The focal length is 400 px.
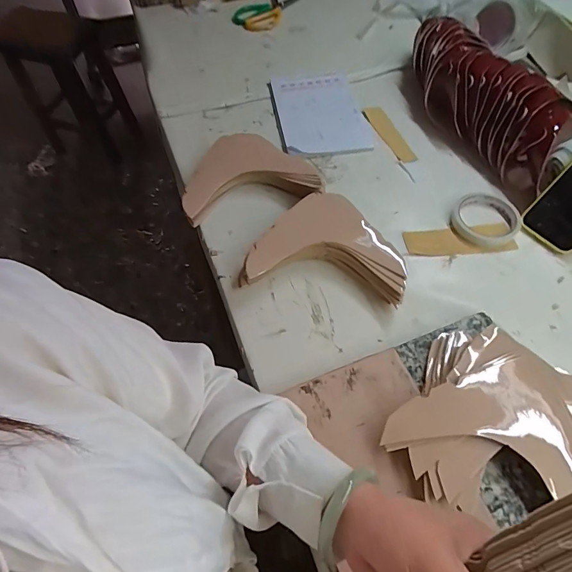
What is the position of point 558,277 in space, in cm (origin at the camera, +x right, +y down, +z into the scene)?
(36.0, -1.1, 52.2)

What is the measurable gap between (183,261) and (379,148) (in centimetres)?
102.4

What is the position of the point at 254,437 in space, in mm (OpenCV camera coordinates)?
(-25, 121, 318)

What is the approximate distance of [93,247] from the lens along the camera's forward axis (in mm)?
1417

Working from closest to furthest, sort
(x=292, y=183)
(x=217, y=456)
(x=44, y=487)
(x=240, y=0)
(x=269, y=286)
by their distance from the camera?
(x=44, y=487) < (x=217, y=456) < (x=269, y=286) < (x=292, y=183) < (x=240, y=0)

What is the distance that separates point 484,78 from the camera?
59.5 cm

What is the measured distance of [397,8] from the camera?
0.829 m

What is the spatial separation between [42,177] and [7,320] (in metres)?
1.955

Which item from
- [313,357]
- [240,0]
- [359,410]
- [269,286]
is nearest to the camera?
[359,410]

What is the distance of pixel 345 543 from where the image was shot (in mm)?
265

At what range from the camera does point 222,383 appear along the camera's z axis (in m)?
0.367

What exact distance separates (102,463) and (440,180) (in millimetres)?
581

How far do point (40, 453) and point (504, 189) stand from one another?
0.652 m

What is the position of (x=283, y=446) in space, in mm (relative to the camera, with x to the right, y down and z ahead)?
(-2, 128, 316)

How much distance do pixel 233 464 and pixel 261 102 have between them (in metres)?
0.630

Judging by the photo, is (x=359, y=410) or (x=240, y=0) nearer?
(x=359, y=410)

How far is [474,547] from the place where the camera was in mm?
236

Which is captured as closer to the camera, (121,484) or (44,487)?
(44,487)

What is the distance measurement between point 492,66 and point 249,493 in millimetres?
666

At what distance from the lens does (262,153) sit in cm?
63.0

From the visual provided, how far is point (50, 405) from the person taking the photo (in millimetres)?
203

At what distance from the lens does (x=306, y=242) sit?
0.515 m

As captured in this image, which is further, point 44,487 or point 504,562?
point 504,562
